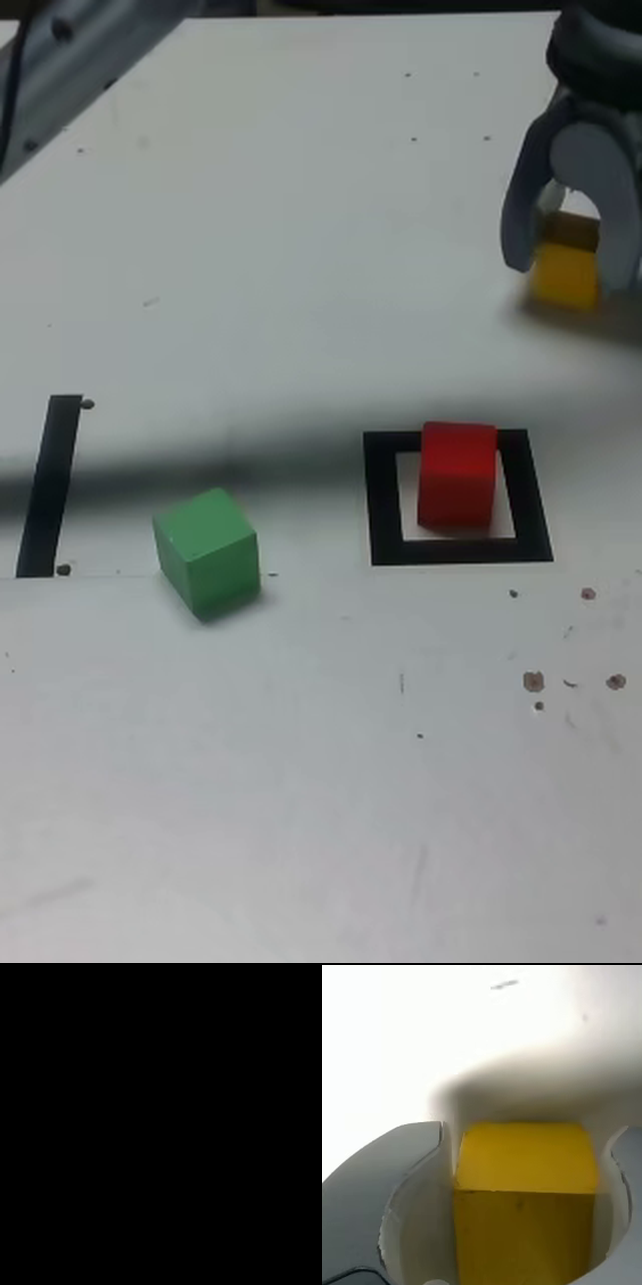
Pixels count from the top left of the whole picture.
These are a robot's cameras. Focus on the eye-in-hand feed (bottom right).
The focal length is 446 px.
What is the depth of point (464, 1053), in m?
0.146
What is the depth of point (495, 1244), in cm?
12.1
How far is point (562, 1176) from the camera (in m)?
0.119
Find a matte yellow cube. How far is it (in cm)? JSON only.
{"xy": [525, 1205], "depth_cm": 11.5}
